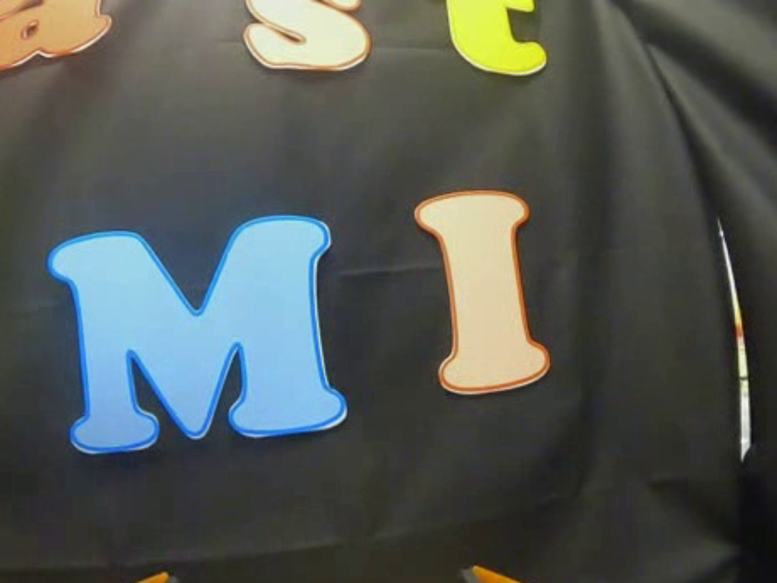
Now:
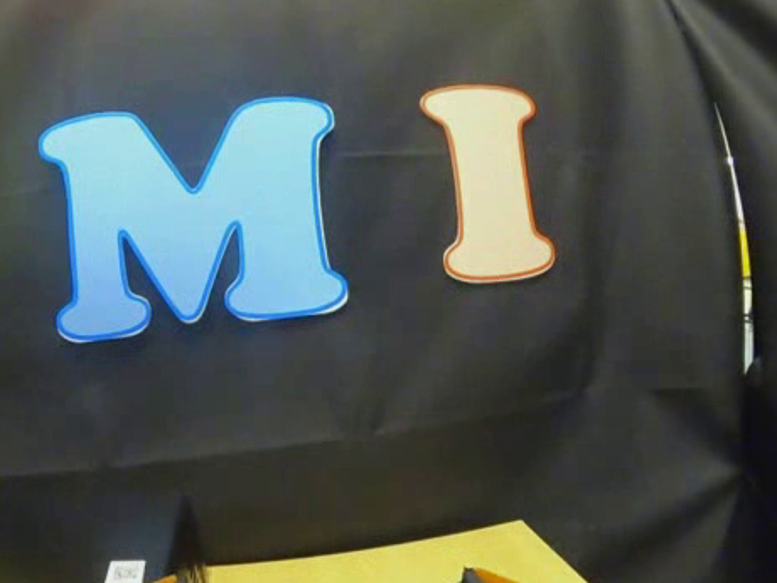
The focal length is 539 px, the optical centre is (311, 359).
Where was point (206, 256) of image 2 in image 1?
[210, 376]
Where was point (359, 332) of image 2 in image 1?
[357, 445]
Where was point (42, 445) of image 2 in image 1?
[59, 543]
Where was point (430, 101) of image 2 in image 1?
[425, 212]
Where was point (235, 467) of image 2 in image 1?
[240, 568]
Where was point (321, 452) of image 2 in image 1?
[321, 555]
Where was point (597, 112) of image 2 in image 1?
[591, 207]
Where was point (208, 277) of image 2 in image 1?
[212, 396]
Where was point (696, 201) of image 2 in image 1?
[691, 295]
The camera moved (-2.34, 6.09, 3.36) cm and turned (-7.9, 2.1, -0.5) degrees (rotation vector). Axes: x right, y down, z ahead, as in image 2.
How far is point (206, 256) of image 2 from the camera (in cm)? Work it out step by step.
In image 1: (210, 376)
Lens distortion: too large to triangulate
Depth ≈ 55.8 cm
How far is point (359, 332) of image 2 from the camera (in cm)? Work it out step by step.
In image 1: (357, 445)
Lens distortion: too large to triangulate
Depth ≈ 59.7 cm
